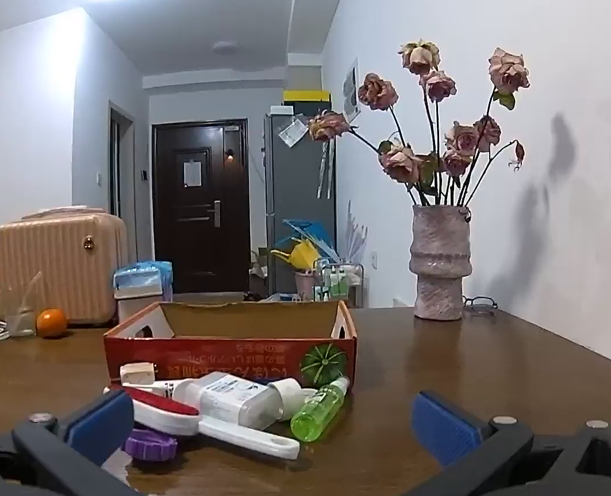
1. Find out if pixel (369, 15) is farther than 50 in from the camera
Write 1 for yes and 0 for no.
1
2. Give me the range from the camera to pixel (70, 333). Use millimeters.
Around 750 mm.
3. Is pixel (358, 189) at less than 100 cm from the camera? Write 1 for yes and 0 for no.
0
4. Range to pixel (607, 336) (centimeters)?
Around 58.2 cm.
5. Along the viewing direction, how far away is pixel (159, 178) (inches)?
Around 195.3 in.
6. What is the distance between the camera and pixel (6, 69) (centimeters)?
Around 260.0 cm.
